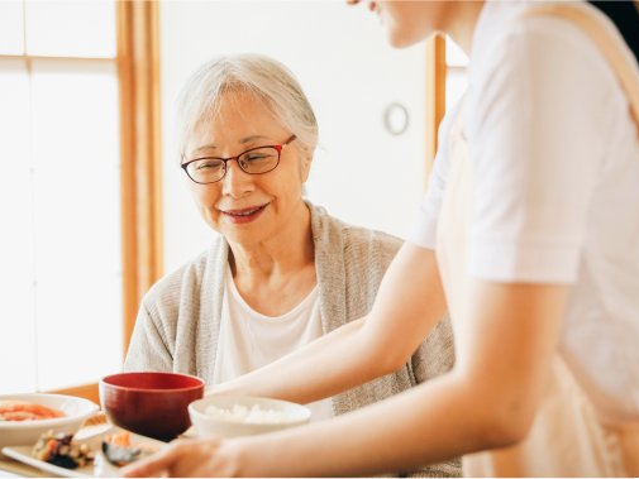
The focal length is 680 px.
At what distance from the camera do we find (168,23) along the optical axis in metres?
4.26

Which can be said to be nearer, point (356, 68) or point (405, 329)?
point (405, 329)

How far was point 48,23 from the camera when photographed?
392cm

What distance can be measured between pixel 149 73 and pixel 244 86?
2.77 metres

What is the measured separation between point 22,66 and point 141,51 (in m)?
0.72

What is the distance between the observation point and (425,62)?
11.5 ft

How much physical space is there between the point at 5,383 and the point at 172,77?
210cm

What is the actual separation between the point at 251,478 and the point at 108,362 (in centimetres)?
383

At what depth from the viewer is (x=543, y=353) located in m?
0.63

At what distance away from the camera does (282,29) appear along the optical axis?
4.14 m

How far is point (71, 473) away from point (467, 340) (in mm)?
587

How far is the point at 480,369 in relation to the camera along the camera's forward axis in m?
0.64

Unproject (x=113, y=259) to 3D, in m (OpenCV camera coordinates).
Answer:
(-1.32, 0.13, 4.33)

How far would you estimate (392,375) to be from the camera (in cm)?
167

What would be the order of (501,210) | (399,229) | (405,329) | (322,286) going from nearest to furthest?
(501,210) → (405,329) → (322,286) → (399,229)

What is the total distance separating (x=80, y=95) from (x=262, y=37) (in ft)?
3.85

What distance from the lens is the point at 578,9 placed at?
0.64 m

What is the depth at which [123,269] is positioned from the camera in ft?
14.2

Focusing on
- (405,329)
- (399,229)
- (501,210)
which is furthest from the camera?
(399,229)

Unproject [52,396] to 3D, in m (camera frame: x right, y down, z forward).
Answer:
(-0.47, 0.27, 1.17)

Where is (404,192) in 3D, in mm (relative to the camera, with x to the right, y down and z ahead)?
(467, -259, 3772)

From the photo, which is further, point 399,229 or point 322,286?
point 399,229
